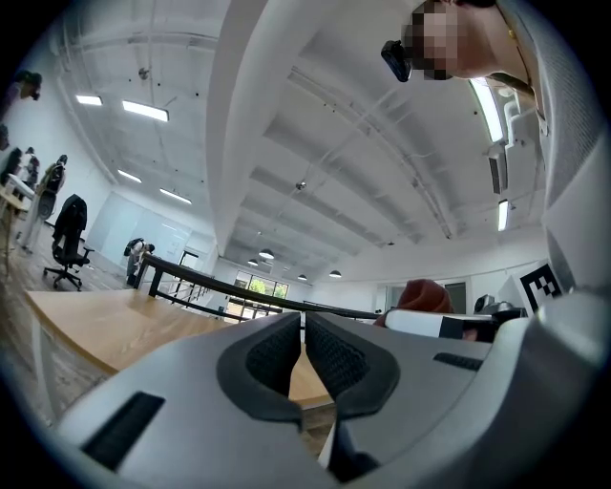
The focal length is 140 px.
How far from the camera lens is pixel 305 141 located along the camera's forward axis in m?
2.52

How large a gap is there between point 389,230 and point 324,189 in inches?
107.52

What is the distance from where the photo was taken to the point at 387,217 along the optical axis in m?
3.79

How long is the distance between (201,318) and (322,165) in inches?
128.98

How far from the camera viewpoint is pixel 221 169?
154.1cm

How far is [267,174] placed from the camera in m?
3.58

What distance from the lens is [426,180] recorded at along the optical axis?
237.6 cm

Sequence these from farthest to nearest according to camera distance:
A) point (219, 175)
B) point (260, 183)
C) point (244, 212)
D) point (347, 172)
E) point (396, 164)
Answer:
point (244, 212) > point (260, 183) > point (347, 172) > point (396, 164) > point (219, 175)

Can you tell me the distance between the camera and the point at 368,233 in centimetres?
502.4

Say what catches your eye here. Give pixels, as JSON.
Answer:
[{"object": "table", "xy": [105, 320]}]

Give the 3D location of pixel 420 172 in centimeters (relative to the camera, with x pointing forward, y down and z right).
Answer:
(226.9, -141.9, 233.5)

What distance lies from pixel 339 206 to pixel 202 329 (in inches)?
164.16

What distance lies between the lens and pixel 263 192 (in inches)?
167.42

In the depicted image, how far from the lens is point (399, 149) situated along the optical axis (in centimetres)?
202.7

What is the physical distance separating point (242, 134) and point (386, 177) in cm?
288.0

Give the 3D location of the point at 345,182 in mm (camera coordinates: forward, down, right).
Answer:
(3148, -1398, 953)

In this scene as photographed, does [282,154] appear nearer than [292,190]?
Yes

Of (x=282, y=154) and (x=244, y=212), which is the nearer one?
(x=282, y=154)
